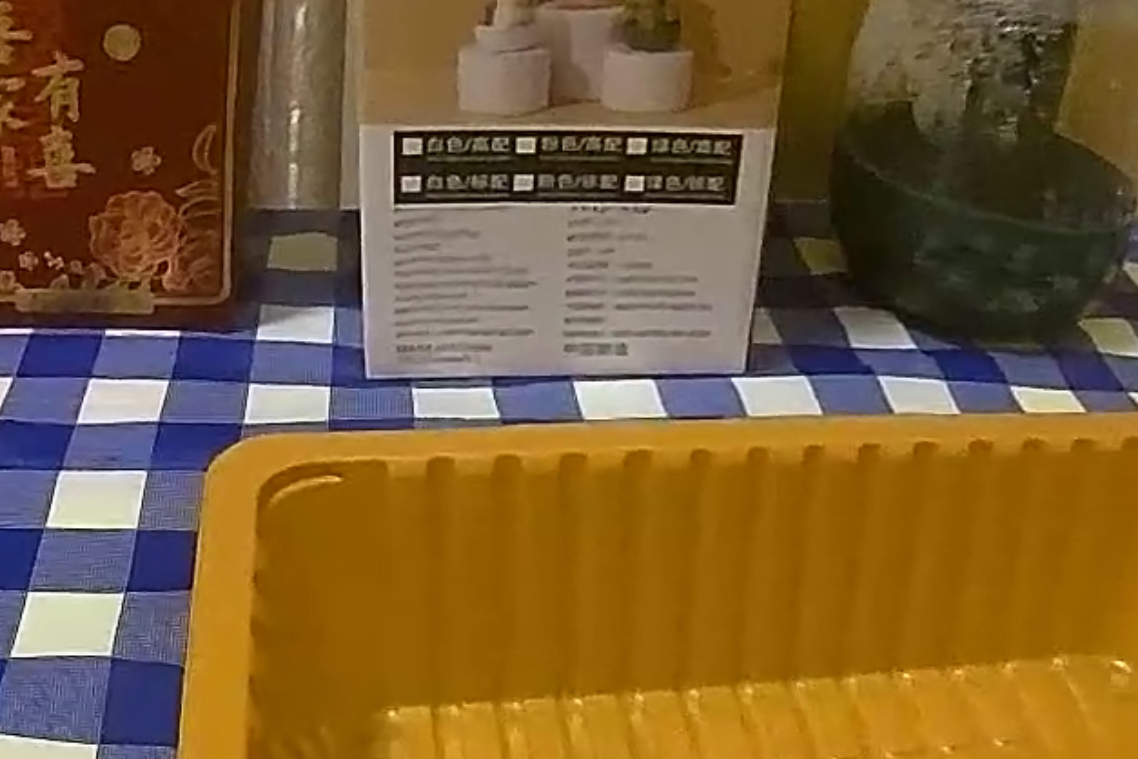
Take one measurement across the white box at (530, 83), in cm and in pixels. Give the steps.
Physical size ≈ 13.2 cm
Endpoints: (355, 79), (778, 90)
Apparent size = √((778 − 355)² + (90 − 79)²) = 423 px
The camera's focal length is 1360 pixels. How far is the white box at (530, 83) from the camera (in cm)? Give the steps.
Depth = focal length × physical size ÷ apparent size = 1360 × 13.2 ÷ 423 = 42.4 cm
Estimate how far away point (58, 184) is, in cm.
41.8
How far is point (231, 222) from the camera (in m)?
0.442
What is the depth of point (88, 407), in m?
0.418
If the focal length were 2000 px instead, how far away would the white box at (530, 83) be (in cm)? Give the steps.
Depth = focal length × physical size ÷ apparent size = 2000 × 13.2 ÷ 423 = 62.4 cm
